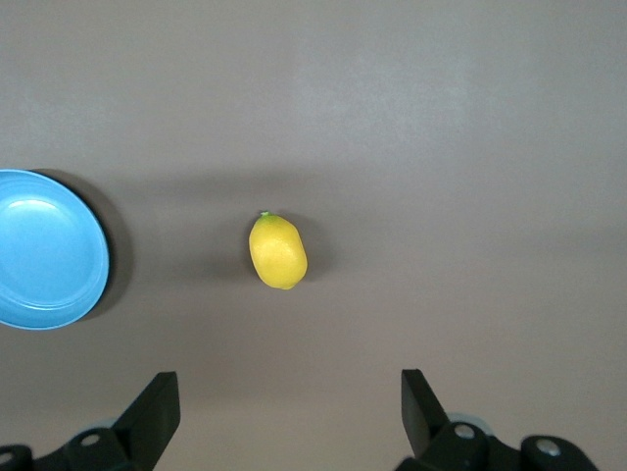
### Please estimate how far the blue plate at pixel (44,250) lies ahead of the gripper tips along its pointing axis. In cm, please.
Approx. 30.4 centimeters.

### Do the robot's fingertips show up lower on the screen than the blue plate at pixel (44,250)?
Yes.

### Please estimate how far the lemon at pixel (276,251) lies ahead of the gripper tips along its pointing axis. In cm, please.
Approx. 25.5 centimeters.

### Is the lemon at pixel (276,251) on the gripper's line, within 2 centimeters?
No.

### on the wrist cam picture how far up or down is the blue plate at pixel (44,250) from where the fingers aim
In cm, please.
0.8 centimeters up.

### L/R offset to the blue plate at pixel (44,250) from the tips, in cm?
32.0 centimeters to the left.

